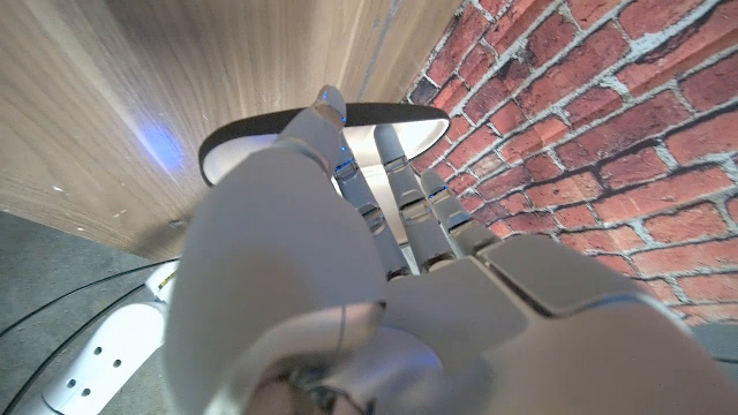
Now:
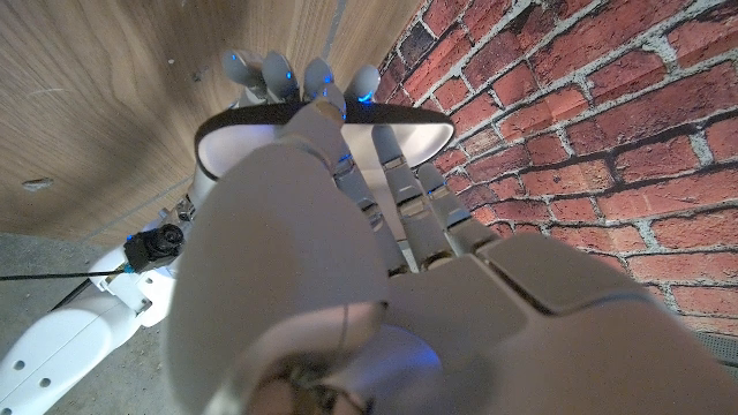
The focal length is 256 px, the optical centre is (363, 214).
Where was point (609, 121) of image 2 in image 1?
[588, 141]
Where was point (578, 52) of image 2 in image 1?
[552, 91]
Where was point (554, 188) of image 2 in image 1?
[555, 199]
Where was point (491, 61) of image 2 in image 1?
[486, 101]
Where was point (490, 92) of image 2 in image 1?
[489, 125]
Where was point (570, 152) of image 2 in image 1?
[562, 168]
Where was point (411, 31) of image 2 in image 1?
[418, 84]
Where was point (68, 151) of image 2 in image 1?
[196, 200]
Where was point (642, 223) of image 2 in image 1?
[635, 222]
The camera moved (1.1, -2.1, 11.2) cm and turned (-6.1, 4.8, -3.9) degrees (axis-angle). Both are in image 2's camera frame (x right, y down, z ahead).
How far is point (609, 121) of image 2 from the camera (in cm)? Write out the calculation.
Match in image 1: (588, 141)
Lens distortion: small, but non-square pixels can throw off triangulation
Depth ≈ 42.8 cm
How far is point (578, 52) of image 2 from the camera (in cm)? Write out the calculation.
Match in image 1: (552, 91)
Lens distortion: small, but non-square pixels can throw off triangulation
Depth ≈ 41.2 cm
